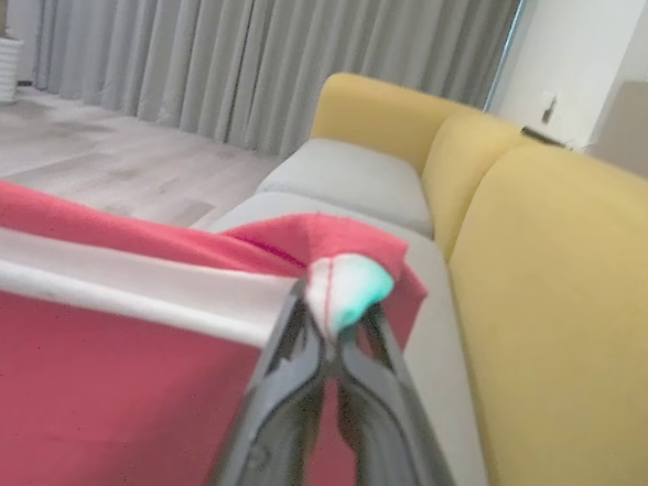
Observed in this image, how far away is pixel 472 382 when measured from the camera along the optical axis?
2.998ft

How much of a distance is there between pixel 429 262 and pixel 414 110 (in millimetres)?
1497

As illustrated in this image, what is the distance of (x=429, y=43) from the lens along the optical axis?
3.31m

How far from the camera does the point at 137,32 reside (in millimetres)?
3454

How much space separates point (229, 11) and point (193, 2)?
0.24 m

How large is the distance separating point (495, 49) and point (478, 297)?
104.42 inches

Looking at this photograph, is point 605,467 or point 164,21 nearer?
point 605,467

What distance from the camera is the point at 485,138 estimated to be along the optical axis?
5.284 feet

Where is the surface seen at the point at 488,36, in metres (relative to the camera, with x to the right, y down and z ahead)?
(0.988, -1.238, 3.261)

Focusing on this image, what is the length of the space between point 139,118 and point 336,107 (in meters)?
1.55

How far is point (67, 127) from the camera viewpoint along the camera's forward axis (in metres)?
2.89

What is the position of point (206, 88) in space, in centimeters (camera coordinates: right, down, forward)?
(-75.6, -99.3, 350.7)

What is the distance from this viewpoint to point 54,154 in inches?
94.96

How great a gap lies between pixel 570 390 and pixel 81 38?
3.73m

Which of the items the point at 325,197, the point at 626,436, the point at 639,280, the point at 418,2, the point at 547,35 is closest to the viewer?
the point at 626,436

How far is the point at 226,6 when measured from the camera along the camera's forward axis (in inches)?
132.17

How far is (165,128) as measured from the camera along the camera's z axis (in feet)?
11.38

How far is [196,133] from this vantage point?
3588 mm

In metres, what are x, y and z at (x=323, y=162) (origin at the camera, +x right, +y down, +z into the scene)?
(-0.002, -0.302, 2.042)

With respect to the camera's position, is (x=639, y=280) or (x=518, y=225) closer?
(x=639, y=280)

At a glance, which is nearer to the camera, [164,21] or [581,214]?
[581,214]

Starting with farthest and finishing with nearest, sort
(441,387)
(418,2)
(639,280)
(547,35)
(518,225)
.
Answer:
(418,2) > (547,35) > (518,225) > (441,387) > (639,280)

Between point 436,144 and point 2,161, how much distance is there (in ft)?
5.92
